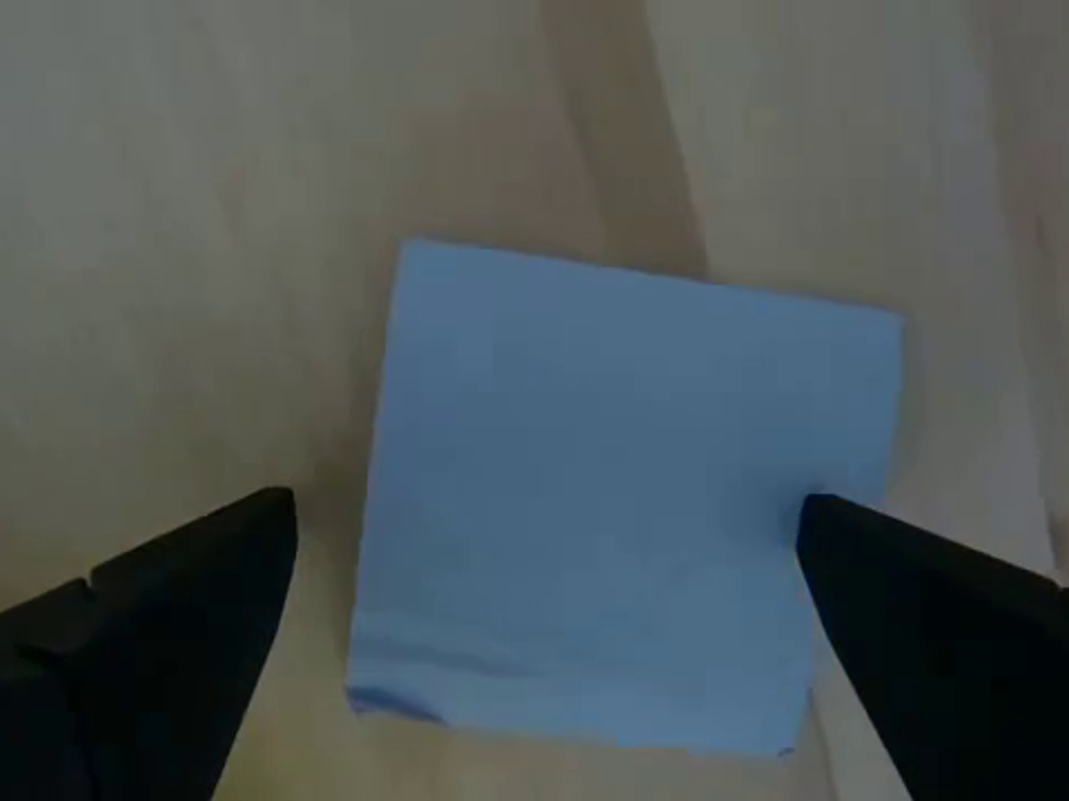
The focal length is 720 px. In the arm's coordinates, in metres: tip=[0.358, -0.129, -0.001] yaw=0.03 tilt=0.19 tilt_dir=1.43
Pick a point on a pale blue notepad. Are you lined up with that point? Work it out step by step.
Pale blue notepad: pixel (615, 501)
Where the gripper would land: (561, 526)
Offset right in the picture ≈ 0.008 m
Offset up in the picture ≈ 0.004 m
Picture right, in the arm's axes = (cos(yaw), sin(yaw)) = (cos(0.03), sin(0.03)) = (1.000, 0.030)
Picture up, in the arm's axes = (-sin(yaw), cos(yaw)) = (-0.030, 1.000)
Move = offset right * picture right + offset up * picture up = 0.008 * (1.000, 0.030) + 0.004 * (-0.030, 1.000) = (0.008, 0.004) m
Target = tip + move = (0.358, -0.129) + (0.008, 0.004) = (0.366, -0.125) m
Length of the move = sqrt(0.008^2 + 0.004^2) = 0.009 m
Lined up (within 0.02 m)? 0.009 < 0.02, so yes
